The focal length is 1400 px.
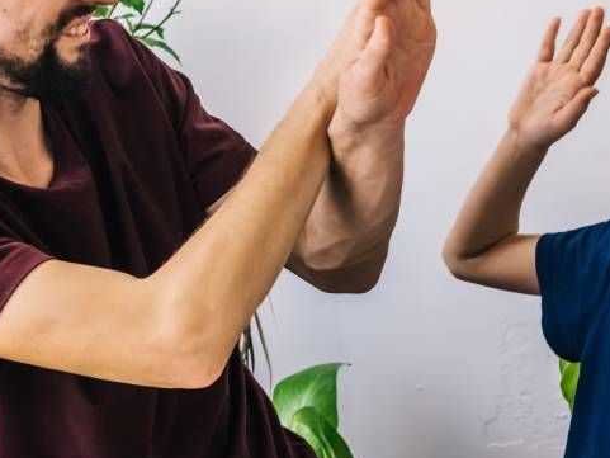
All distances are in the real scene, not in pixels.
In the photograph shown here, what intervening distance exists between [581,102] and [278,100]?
78 cm

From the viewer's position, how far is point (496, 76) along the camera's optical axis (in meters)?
2.02

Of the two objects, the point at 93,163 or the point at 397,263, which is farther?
the point at 397,263

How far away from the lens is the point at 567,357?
1.49m

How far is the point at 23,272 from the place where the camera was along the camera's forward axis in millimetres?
1173

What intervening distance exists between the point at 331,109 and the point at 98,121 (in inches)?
11.3

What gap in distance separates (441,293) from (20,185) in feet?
3.09

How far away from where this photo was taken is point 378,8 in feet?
4.14

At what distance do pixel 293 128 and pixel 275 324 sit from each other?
95 cm

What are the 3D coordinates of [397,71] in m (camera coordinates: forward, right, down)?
(1.30, 0.09, -0.15)

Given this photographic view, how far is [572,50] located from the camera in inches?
56.9

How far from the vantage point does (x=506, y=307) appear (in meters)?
2.11

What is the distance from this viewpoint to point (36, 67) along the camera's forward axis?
4.40 ft

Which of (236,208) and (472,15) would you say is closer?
(236,208)

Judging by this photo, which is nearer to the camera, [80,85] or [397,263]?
[80,85]

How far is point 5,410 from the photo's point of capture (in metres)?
1.29

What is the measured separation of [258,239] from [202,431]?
12.6 inches

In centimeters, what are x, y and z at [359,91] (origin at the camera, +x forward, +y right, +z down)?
(125, 5, -12)

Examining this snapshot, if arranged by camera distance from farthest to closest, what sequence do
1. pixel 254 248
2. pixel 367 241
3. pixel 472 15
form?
pixel 472 15, pixel 367 241, pixel 254 248

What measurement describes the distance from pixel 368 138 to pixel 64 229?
0.31 meters

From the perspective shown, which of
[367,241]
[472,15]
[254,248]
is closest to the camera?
[254,248]

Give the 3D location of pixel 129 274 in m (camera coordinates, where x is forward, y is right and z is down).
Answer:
(1.32, -0.16, 0.04)
